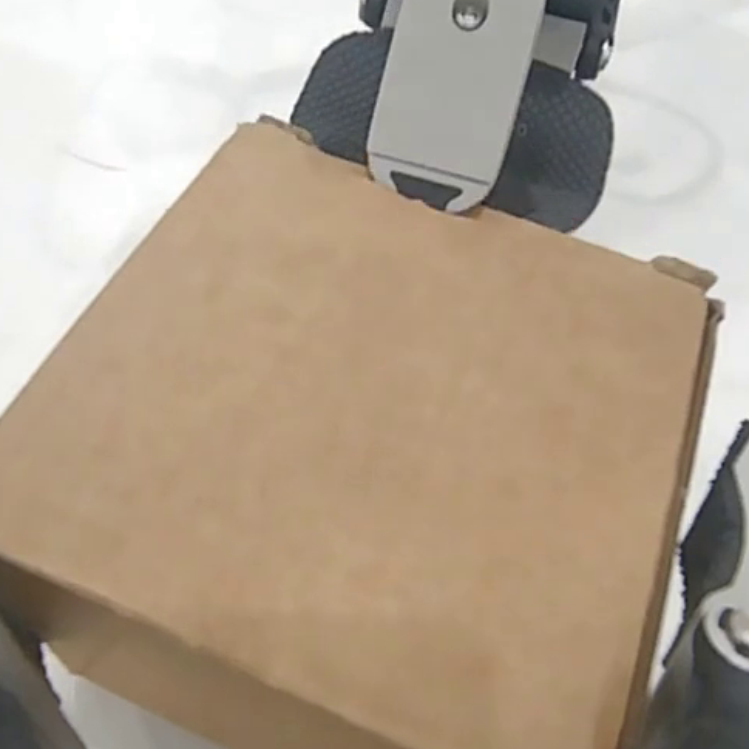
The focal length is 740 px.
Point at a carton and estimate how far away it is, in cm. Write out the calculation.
Pixel: (351, 433)
Opposite edges: (34, 373), (667, 593)
Span in pixels = sqrt((667 - 34)^2 + (593 - 373)^2) = 670 px
True span ≈ 8.2 cm
Depth = focal length * true span / span in pixels = 740 * 8.2 / 670 = 9.1 cm
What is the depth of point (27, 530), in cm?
8.2
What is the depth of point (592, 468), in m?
0.092
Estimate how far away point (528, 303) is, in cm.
10.4
